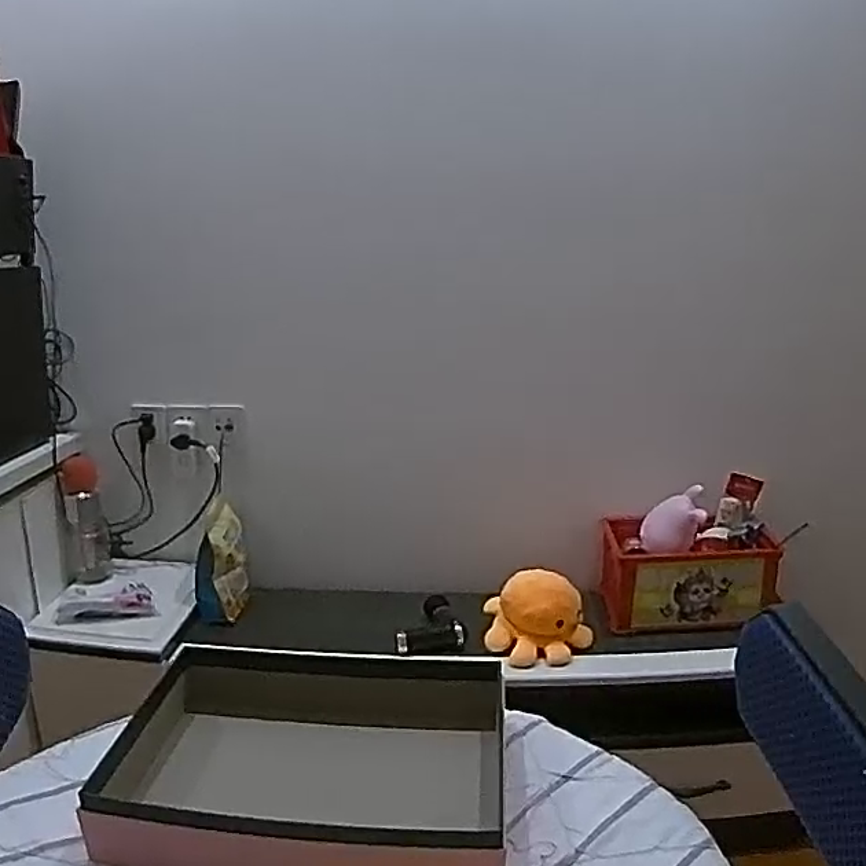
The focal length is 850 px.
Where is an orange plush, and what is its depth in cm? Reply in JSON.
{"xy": [534, 609], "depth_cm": 136.6}
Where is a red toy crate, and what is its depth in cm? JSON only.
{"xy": [656, 591], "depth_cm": 141.7}
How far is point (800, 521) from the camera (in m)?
1.58
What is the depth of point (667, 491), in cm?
160.1
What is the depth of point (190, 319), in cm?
165.8
